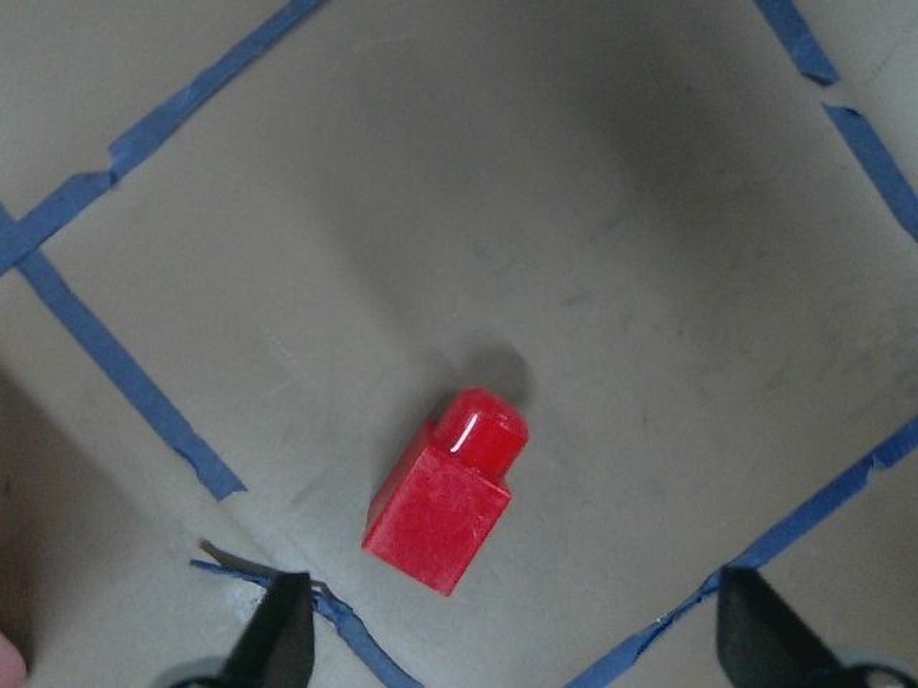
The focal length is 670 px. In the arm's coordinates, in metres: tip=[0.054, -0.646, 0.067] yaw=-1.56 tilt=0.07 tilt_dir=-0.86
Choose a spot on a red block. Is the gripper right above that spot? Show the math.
Red block: pixel (446, 500)
Spot straight below the gripper: (495, 529)
Gap right in the picture ≈ -0.015 m
Gap up in the picture ≈ 0.009 m
Picture right, in the arm's axes = (cos(yaw), sin(yaw)) = (cos(-1.56), sin(-1.56)) = (0.011, -1.000)
Picture up, in the arm's axes = (-sin(yaw), cos(yaw)) = (1.000, 0.011)
Move = gap right · picture right + gap up · picture up = -0.015 · (0.011, -1.000) + 0.009 · (1.000, 0.011) = (0.009, 0.015) m
New position = tip + move = (0.054, -0.646) + (0.009, 0.015) = (0.063, -0.631) m
Distance to move = √(0.009² + 0.015²) = 0.017 m
Lined up (within 0.02 m)? 0.017 < 0.02, so yes
